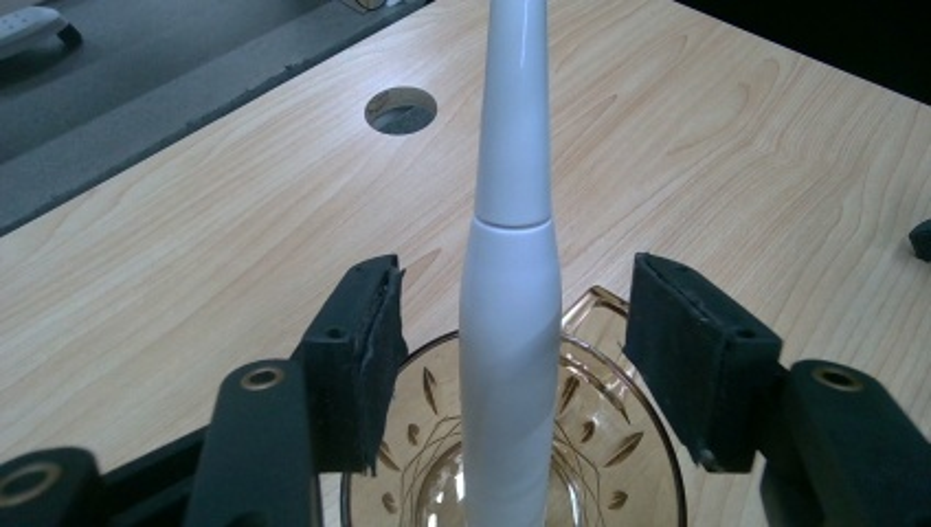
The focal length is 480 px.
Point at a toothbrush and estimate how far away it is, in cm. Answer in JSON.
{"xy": [512, 293], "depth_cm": 8.0}
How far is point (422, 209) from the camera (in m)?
0.276
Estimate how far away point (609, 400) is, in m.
0.132
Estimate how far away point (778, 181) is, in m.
0.283
